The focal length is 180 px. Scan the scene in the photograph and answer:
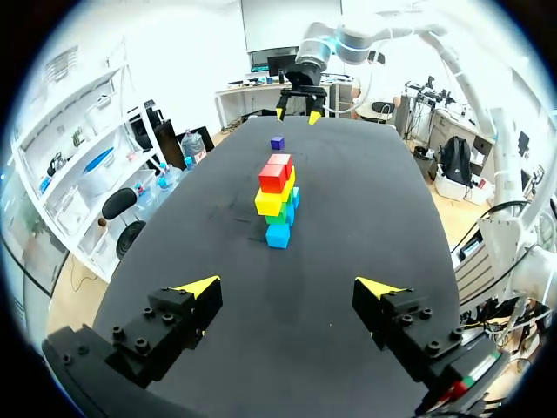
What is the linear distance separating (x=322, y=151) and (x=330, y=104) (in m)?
2.307

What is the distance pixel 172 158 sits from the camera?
161.8 centimetres

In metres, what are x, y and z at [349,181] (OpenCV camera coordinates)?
(0.146, -0.074, 0.407)

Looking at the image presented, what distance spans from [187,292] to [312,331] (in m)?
0.193

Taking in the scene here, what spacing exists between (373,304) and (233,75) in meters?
3.659

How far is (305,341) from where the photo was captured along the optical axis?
0.638ft

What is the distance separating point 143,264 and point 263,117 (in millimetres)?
782

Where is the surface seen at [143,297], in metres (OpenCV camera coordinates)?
(-0.265, 0.156, 0.234)

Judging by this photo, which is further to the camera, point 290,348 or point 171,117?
point 171,117

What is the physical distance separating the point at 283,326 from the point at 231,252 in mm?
151

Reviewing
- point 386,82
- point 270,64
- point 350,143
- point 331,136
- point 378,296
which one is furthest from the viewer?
point 270,64

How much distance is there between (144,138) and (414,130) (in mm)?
3429

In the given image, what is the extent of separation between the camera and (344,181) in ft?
1.340

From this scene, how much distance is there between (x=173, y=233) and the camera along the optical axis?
337mm

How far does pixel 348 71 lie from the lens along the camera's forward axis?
216.5 cm

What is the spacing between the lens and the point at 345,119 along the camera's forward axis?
0.703 m

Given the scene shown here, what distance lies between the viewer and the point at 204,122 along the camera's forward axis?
240.7cm

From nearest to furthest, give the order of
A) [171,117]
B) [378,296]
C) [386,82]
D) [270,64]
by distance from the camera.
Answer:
1. [378,296]
2. [386,82]
3. [171,117]
4. [270,64]

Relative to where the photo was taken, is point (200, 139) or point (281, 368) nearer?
point (281, 368)

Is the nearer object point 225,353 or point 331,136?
point 225,353

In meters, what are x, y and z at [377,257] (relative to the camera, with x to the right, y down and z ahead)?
(0.149, 0.073, 0.269)

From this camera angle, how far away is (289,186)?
0.290m

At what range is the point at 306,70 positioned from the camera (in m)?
0.352
